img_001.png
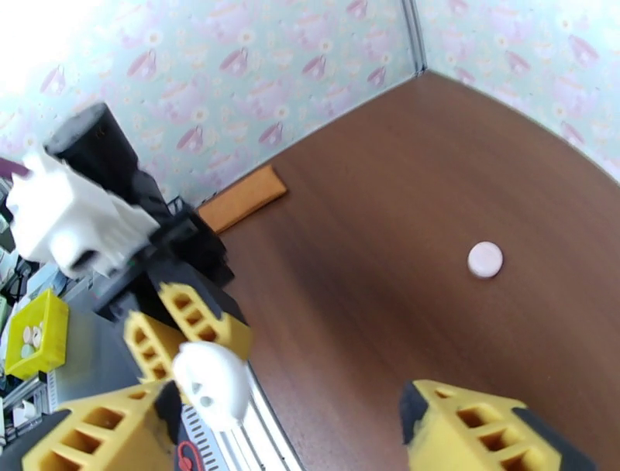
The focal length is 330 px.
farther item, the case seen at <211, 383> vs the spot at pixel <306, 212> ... The spot at pixel <306, 212>.
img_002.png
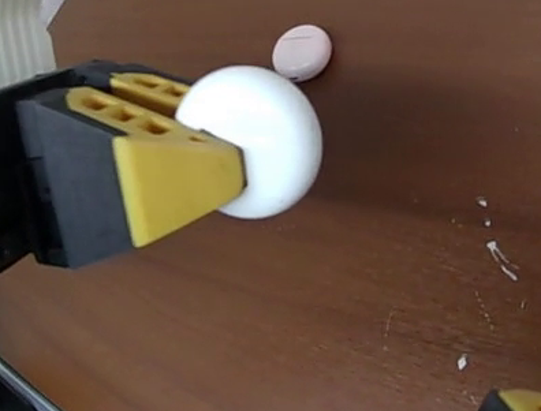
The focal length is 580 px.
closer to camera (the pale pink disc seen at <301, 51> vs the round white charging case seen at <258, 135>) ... The round white charging case.
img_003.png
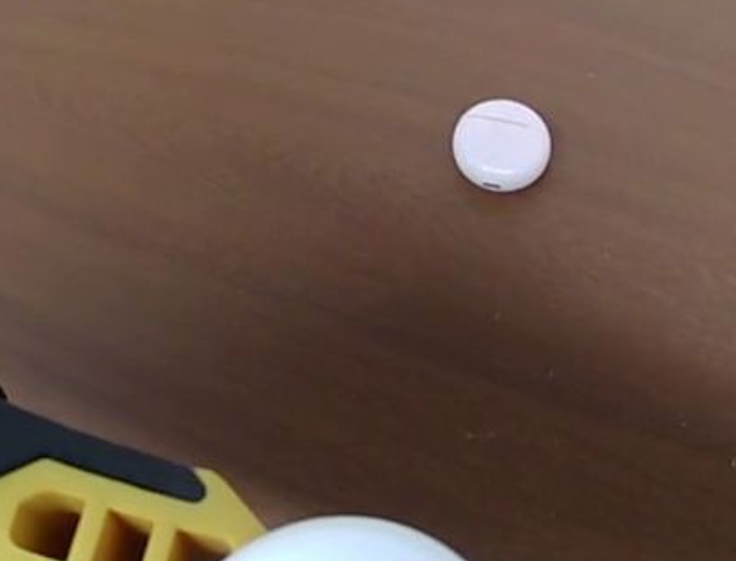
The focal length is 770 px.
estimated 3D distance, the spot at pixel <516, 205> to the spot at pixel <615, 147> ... 7 centimetres.
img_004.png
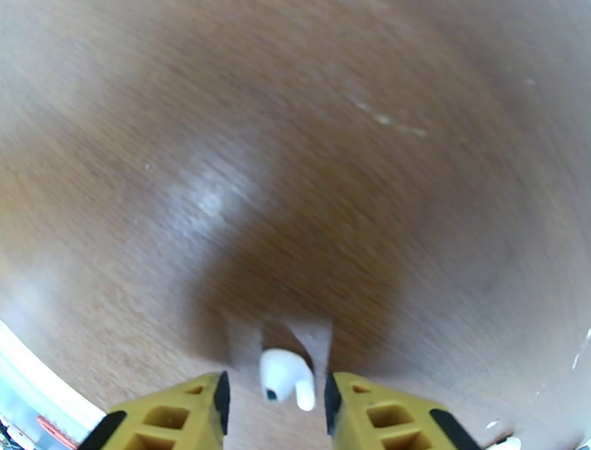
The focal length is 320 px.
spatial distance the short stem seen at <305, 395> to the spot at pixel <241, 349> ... 3 centimetres.
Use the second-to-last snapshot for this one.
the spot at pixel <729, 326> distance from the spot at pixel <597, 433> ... 8 centimetres.
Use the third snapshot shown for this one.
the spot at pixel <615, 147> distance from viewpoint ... 38 centimetres.
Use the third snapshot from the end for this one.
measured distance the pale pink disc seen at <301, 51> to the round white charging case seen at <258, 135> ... 28 centimetres.
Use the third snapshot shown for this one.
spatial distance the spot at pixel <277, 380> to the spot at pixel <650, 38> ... 29 centimetres.
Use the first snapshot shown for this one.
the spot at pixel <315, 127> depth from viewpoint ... 77 centimetres.
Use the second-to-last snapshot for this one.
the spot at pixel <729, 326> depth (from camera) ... 33 centimetres.
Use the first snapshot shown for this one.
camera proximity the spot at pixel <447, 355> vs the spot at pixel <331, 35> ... The spot at pixel <447, 355>.
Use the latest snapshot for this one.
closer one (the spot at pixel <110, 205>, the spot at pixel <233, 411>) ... The spot at pixel <110, 205>.
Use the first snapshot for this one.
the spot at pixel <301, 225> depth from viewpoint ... 54 centimetres.
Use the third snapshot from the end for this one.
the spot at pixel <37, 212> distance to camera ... 19 centimetres.
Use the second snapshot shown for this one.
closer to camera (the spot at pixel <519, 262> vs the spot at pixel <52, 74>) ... The spot at pixel <52, 74>.
